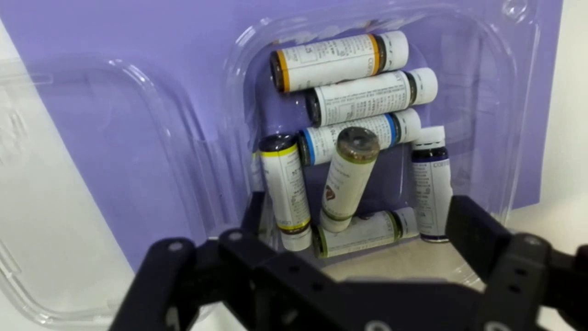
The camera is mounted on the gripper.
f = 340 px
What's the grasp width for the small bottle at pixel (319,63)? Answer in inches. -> 0.9 in.
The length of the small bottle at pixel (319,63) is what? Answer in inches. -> 3.2 in.
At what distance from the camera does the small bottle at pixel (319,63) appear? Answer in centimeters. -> 18.7 cm.
